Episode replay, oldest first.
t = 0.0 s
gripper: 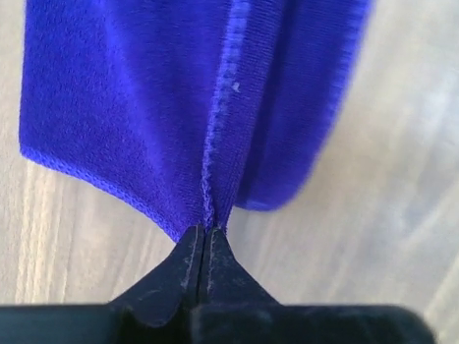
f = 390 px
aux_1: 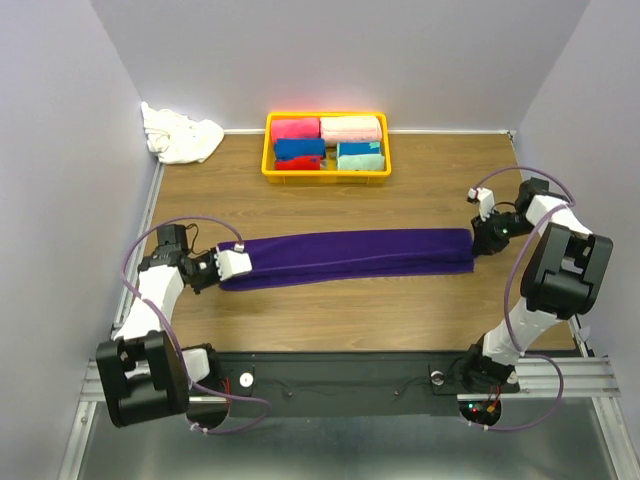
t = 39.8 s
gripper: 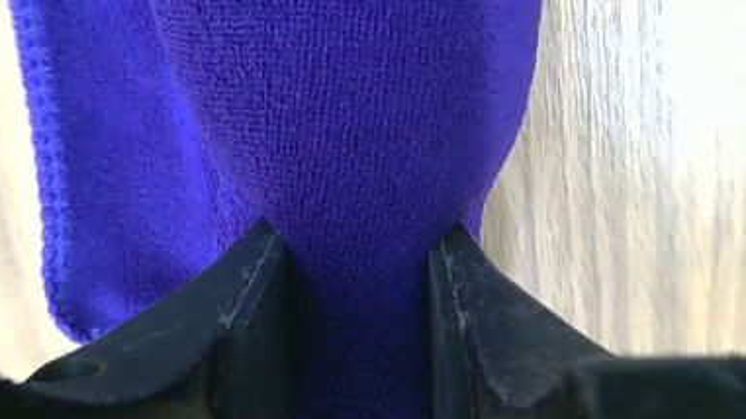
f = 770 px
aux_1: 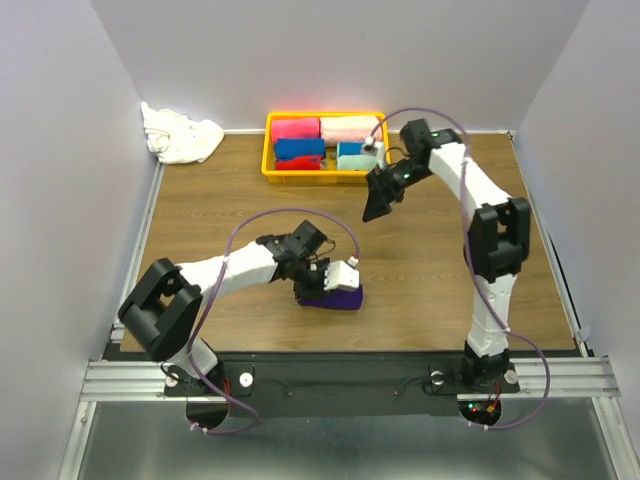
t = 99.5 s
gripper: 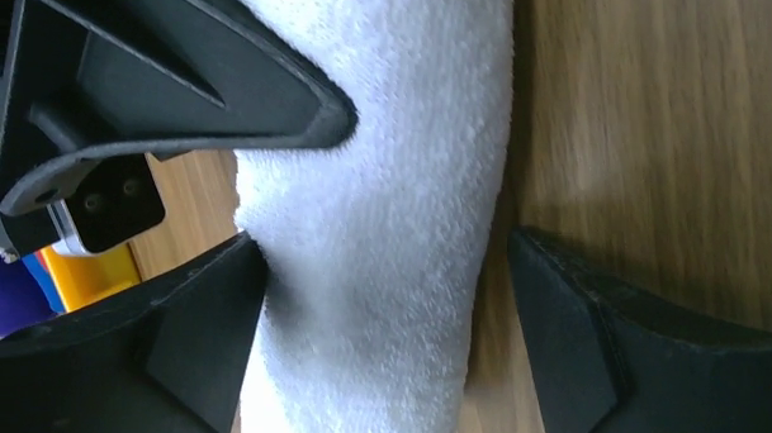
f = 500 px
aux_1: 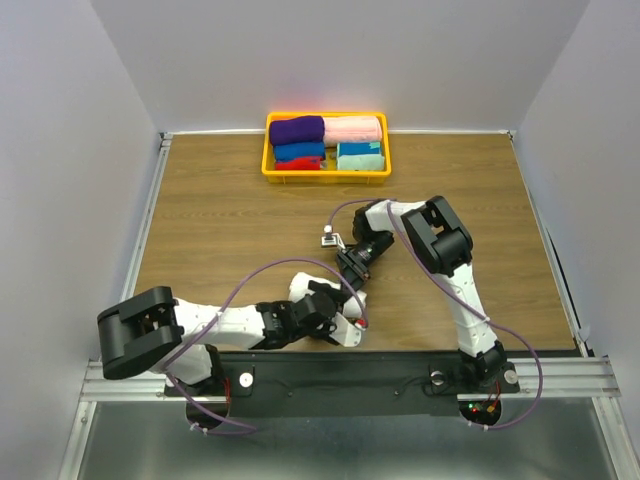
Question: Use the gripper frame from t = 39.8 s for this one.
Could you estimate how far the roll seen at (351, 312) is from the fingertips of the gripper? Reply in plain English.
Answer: The gap between the jaw tips and the roll seen at (351, 312) is about 0.034 meters.

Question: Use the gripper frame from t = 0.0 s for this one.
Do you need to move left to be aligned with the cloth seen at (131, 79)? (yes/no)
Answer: yes

